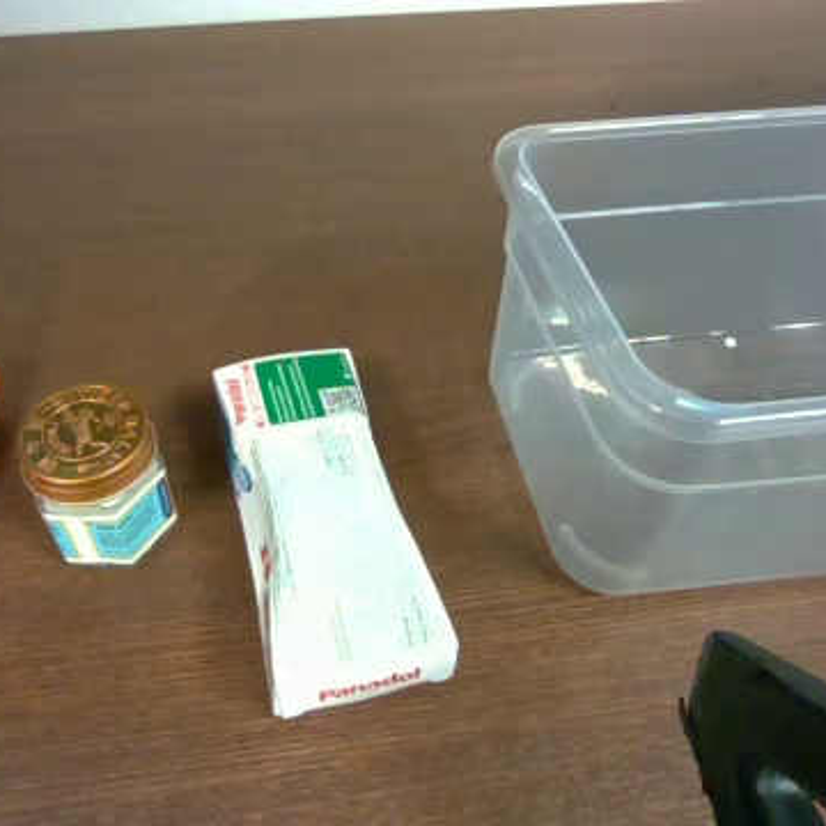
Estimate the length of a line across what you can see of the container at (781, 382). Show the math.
Actual size ≈ 15.3 cm
Opposite edges: (772, 111), (800, 571)
Size in the image = sqrt((800 - 772)^2 + (571 - 111)^2) = 461 px
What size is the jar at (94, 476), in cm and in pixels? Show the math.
Actual size ≈ 5.8 cm
Opposite edges: (72, 389), (117, 562)
Size in the image = sqrt((117 - 72)^2 + (562 - 389)^2) = 179 px
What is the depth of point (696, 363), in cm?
31.4
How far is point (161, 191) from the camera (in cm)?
40.3
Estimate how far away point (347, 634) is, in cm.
20.6
